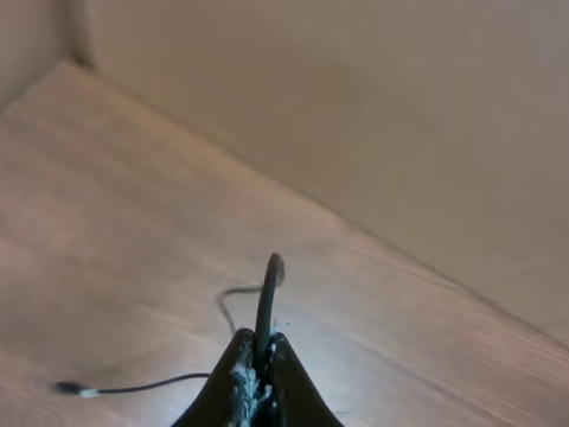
> Is the surface at (109, 25) less than 90 cm from the camera? (Y/N)
Y
> Is the surface at (568, 345) less than 100 cm from the camera? (Y/N)
Y
> Is the surface at (75, 320) less than 20 cm from the camera? (Y/N)
N
> Is the surface at (368, 326) less than 100 cm from the camera? (Y/N)
Y
